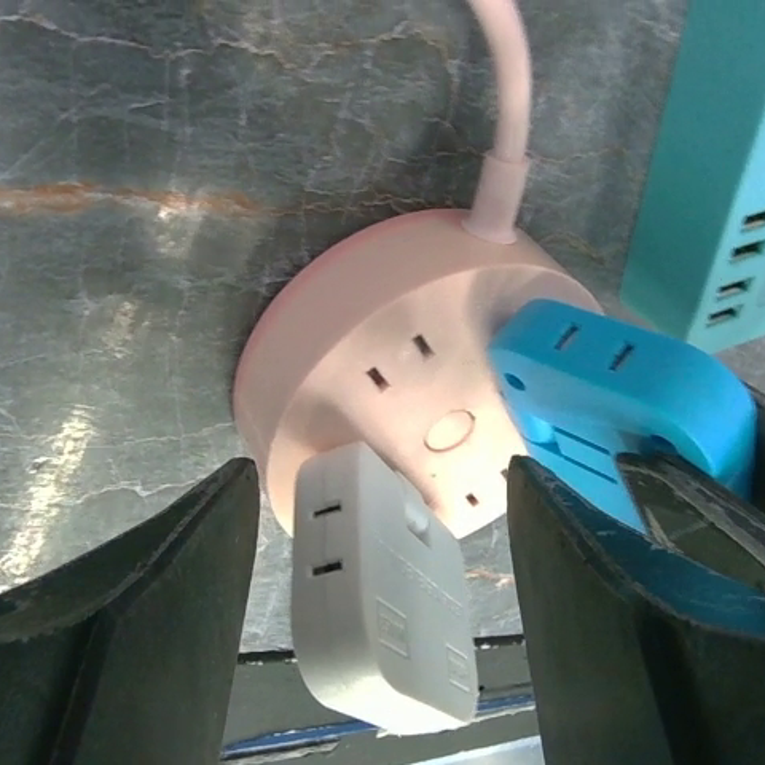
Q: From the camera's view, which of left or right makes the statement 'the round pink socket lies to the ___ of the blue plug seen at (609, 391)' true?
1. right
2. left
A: 2
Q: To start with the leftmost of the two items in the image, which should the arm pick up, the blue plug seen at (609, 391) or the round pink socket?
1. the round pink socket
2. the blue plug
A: 1
